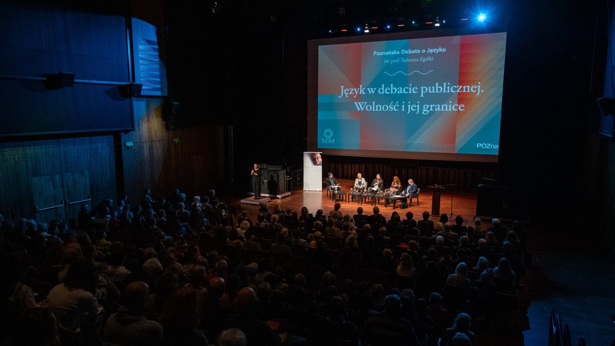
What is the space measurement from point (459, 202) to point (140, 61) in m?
10.7

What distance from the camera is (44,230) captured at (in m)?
7.41

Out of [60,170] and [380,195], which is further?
[380,195]

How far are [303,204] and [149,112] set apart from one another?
5513 millimetres

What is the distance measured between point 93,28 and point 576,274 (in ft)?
39.7

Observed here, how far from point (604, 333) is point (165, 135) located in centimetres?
1189

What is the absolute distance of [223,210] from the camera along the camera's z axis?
10.4 meters

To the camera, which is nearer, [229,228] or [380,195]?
[229,228]

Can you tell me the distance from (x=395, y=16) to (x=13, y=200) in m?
11.1

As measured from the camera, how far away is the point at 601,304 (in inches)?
248

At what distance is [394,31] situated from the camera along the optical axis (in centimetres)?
1394

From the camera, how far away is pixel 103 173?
10985 mm

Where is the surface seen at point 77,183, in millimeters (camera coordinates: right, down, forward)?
(-5855, 261, 10282)

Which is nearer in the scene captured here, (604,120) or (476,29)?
(604,120)

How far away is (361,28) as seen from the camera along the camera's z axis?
13.9 m

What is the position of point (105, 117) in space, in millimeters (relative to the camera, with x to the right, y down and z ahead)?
(-5279, -1459, 10540)

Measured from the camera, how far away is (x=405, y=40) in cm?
1363

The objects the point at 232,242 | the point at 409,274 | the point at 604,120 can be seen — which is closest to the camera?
the point at 409,274

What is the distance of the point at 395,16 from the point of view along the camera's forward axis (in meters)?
12.3

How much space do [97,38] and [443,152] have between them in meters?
11.0

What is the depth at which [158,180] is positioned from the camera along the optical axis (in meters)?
12.7

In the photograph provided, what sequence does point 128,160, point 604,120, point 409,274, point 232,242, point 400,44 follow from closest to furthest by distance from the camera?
1. point 409,274
2. point 232,242
3. point 604,120
4. point 128,160
5. point 400,44

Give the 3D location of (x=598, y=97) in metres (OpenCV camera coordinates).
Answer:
(7.28, -1.89, 10.07)
